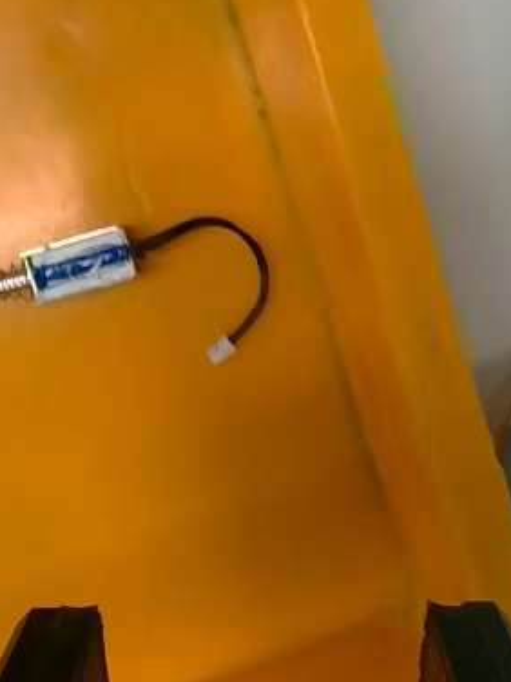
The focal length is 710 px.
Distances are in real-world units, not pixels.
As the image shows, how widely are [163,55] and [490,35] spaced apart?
103 millimetres

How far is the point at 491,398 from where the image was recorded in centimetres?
24.2

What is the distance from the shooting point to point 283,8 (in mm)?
156

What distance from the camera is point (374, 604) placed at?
0.253 metres

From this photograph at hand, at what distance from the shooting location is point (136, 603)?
243 millimetres

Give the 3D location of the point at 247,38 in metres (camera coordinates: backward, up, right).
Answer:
(-0.206, 0.090, -0.002)

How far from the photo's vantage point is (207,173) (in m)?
0.215

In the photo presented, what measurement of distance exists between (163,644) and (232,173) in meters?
0.158

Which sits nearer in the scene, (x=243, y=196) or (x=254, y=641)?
(x=243, y=196)

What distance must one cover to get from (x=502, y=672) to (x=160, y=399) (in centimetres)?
15.5

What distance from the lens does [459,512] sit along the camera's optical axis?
6.86 inches

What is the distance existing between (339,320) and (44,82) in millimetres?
113

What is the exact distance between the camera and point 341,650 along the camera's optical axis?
0.247 metres

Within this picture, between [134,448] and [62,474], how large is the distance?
0.024 metres

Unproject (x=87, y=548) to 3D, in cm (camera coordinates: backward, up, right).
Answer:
(-23.7, -6.7, -5.4)

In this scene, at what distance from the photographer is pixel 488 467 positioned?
0.564ft

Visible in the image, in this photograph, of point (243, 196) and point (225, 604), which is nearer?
point (243, 196)

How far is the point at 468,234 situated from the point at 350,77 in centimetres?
9.6

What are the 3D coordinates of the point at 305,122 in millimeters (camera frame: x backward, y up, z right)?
(-174, 54, 12)

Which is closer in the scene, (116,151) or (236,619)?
(116,151)

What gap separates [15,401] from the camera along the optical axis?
0.224 meters
